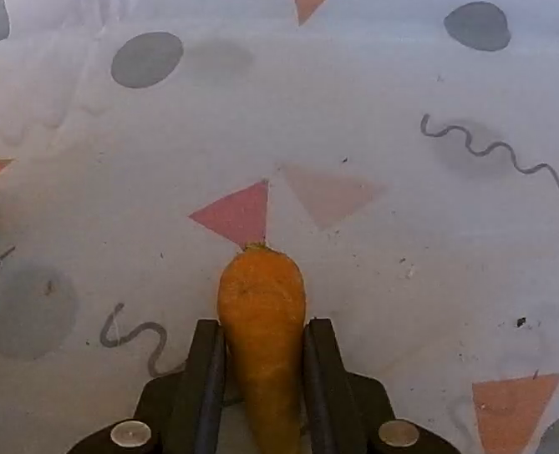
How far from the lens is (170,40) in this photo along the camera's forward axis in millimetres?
197

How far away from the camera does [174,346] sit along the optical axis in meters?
0.125

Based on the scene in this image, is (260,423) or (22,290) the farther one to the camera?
(22,290)

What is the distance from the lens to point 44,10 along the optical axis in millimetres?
205

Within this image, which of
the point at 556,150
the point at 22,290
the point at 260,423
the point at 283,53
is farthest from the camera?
the point at 283,53

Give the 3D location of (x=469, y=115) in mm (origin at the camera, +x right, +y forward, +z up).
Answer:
(67, 169, 38)

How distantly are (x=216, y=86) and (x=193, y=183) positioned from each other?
45mm

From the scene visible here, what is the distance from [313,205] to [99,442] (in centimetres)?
9.4

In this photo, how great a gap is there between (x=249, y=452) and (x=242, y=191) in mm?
77

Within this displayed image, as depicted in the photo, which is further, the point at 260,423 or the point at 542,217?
the point at 542,217

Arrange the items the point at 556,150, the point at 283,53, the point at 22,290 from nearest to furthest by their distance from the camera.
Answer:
the point at 22,290, the point at 556,150, the point at 283,53

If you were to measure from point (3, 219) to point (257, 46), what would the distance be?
0.376ft

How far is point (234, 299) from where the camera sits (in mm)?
118

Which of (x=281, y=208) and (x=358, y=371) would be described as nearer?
(x=358, y=371)

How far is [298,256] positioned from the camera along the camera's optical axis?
5.51 inches

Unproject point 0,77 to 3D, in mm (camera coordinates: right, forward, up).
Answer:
(-122, 195, 65)

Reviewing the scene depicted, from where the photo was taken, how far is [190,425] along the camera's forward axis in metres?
0.082

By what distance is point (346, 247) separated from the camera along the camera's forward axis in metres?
0.141

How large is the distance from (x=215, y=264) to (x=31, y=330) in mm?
55

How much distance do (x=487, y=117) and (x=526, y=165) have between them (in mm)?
24

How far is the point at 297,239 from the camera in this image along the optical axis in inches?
5.62

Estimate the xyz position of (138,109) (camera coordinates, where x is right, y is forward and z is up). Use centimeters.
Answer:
(-5.1, 17.8, 4.2)

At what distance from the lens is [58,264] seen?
0.141 meters
